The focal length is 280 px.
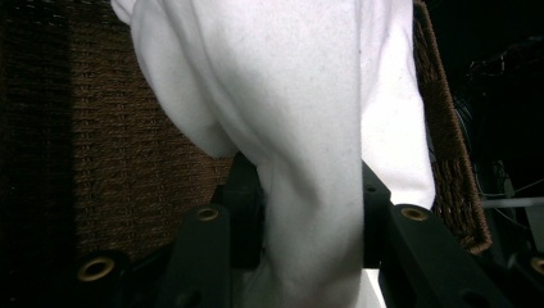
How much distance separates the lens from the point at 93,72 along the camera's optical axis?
247 millimetres

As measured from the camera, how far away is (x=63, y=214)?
0.216 metres

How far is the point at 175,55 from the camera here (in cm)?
8.1

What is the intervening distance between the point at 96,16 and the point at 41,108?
0.329 ft

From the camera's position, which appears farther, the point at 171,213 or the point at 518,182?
the point at 518,182

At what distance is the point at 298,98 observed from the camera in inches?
2.56

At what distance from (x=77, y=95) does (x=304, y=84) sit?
24.7 cm

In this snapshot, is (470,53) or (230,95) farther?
(470,53)

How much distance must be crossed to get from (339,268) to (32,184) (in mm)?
244

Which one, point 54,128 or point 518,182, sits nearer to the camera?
point 54,128

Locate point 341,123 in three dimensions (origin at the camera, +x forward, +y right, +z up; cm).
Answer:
(6.6, 1.7, 0.7)

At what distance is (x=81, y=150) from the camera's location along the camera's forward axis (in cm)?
23.0

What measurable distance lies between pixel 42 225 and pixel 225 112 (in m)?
0.217

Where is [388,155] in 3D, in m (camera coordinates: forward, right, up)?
(0.117, 0.049, -0.001)

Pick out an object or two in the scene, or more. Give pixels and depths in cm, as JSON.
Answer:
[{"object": "white cloth", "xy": [289, 96], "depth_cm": 6.5}, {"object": "brown woven basket", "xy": [96, 128], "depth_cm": 23.9}]

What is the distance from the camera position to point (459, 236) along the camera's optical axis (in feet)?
0.910

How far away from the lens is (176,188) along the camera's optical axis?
0.848 feet

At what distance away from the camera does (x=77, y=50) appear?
0.244 m
